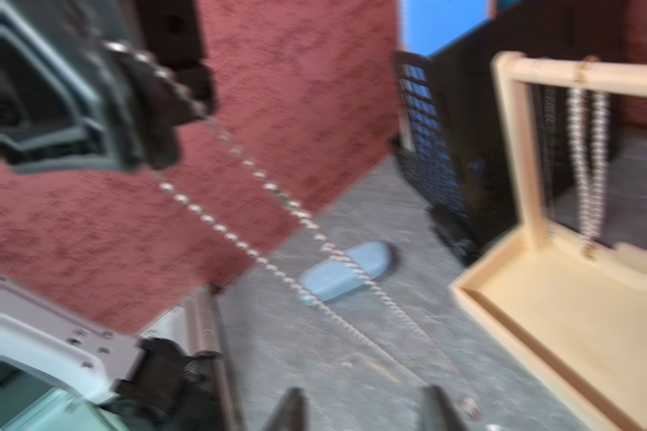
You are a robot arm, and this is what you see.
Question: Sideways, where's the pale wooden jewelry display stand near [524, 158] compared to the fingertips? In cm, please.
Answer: Right: 17.2 centimetres.

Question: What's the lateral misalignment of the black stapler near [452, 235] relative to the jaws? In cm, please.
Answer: Right: 12.8 centimetres.

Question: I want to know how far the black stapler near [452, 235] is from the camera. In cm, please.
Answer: About 47.6 centimetres.

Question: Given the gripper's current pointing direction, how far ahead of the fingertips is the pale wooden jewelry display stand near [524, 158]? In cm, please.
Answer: About 28.4 centimetres.

